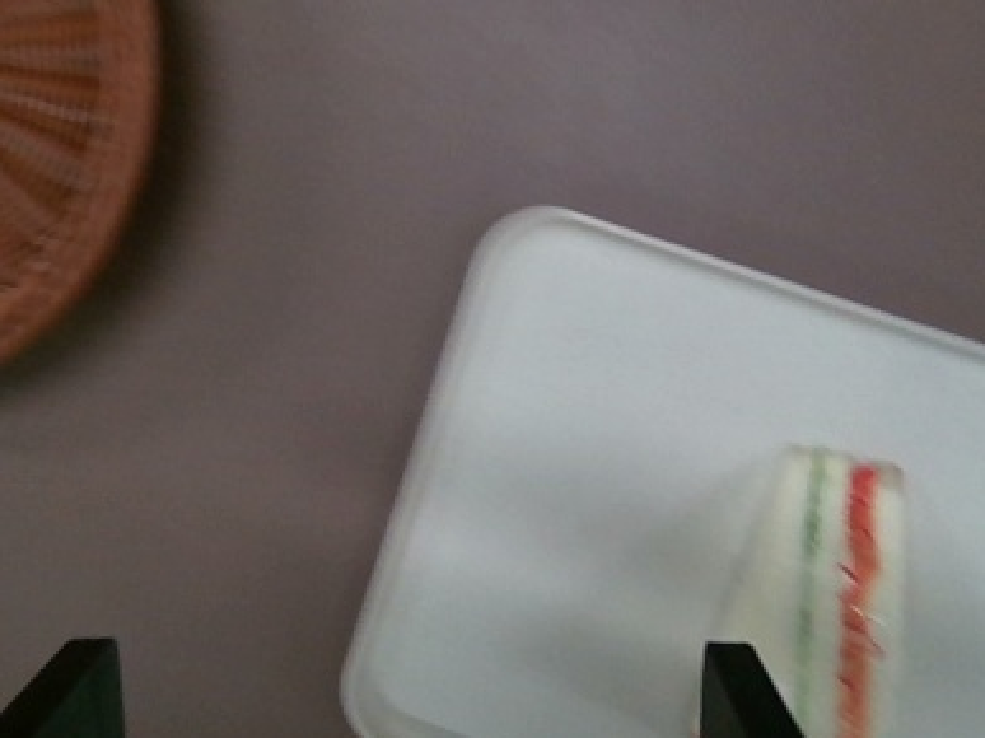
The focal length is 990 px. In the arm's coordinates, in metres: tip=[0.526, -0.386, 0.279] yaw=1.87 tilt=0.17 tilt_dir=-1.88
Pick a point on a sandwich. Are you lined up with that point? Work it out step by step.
Sandwich: at (836, 584)
Spot straight below the gripper: (553, 413)
Error right in the picture ≈ 0.123 m
Error up in the picture ≈ -0.073 m
Picture right, in the arm's axes = (cos(yaw), sin(yaw)) = (cos(1.87), sin(1.87)) = (-0.295, 0.956)
Picture up, in the arm's axes = (-sin(yaw), cos(yaw)) = (-0.956, -0.295)
Move = error right × picture right + error up × picture up = 0.123 × (-0.295, 0.956) + (-0.073) × (-0.956, -0.295) = (0.034, 0.139) m
New position = tip + move = (0.526, -0.386) + (0.034, 0.139) = (0.560, -0.247) m
Distance to move = √(0.034² + 0.139²) = 0.143 m
Lined up (within 0.02 m)? 0.143 ≥ 0.02, so no
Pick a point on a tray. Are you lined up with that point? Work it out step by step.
Tray: at (614, 405)
Spot straight below the gripper: (553, 413)
Error right in the picture ≈ 0.027 m
Error up in the picture ≈ 0.003 m
Picture right, in the arm's axes = (cos(yaw), sin(yaw)) = (cos(1.87), sin(1.87)) = (-0.295, 0.956)
Picture up, in the arm's axes = (-sin(yaw), cos(yaw)) = (-0.956, -0.295)
Move = error right × picture right + error up × picture up = 0.027 × (-0.295, 0.956) + 0.003 × (-0.956, -0.295) = (-0.011, 0.025) m
New position = tip + move = (0.526, -0.386) + (-0.011, 0.025) = (0.515, -0.361) m
Distance to move = √((-0.011)² + 0.025²) = 0.027 m
Lined up (within 0.02 m)? 0.027 ≥ 0.02, so no
